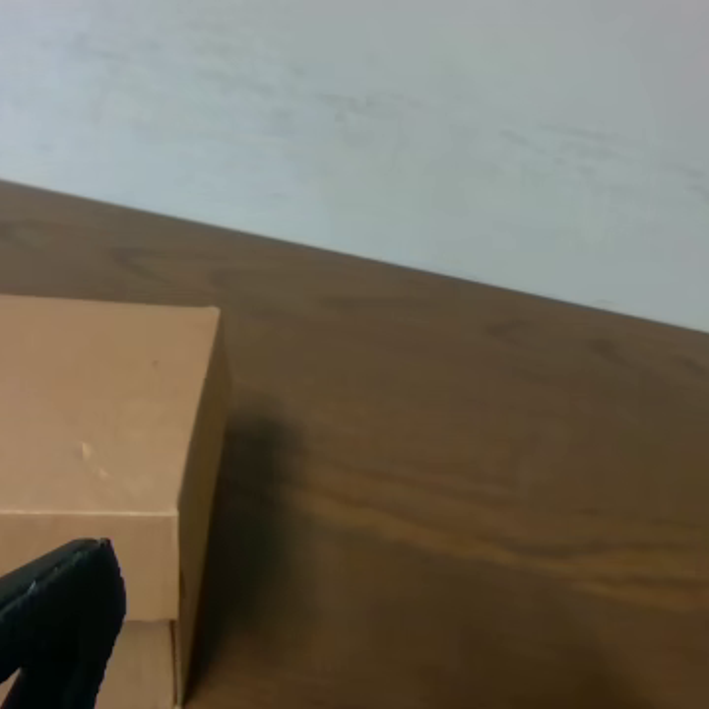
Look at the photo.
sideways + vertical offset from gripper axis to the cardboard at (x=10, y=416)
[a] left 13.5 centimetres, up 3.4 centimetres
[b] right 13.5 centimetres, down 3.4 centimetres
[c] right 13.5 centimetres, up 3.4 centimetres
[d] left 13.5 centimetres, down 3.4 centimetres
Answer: d
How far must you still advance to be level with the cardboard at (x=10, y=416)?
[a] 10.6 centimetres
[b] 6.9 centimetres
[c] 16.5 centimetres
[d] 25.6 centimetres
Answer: a
